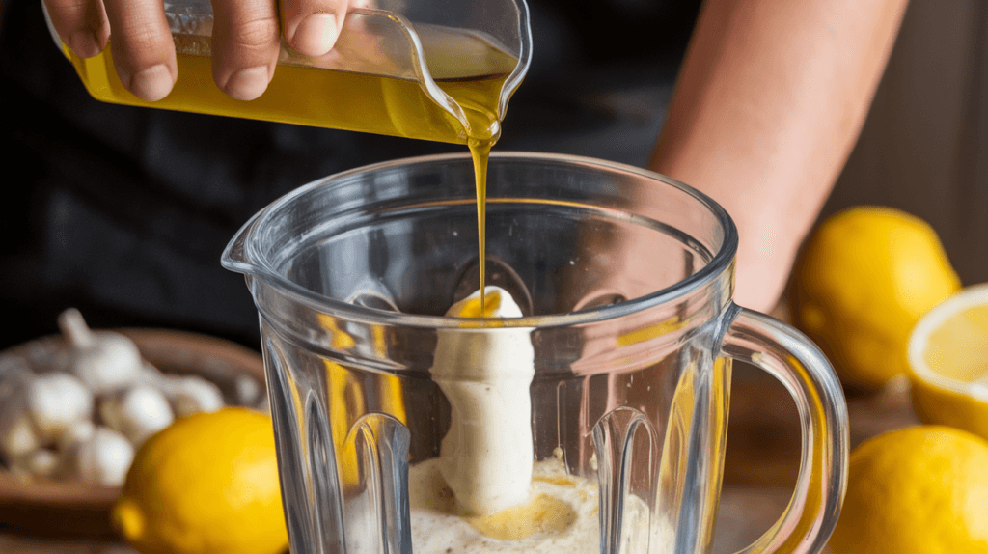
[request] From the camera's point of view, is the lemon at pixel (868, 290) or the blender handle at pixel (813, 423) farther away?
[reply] the lemon
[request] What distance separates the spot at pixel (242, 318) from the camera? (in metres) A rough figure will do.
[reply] ~0.75 m
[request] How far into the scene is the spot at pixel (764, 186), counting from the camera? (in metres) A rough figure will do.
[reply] ~0.60 m
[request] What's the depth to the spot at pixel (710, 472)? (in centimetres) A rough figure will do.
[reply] ~40 cm
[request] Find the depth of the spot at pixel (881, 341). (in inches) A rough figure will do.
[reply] ~23 in
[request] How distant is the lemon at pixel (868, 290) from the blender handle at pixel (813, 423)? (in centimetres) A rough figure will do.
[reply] ~22 cm
